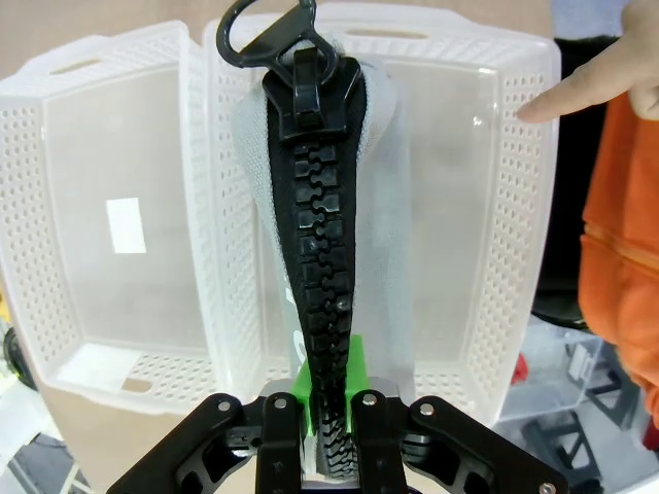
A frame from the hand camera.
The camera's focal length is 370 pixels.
the spot at pixel 200,351 behind the spot at pixel 199,154 (depth)	4.7 inches
dist the spot at pixel 336,24 to the spot at pixel 199,154	4.4 inches
the spot at pixel 336,24 range from camera	7.2 inches
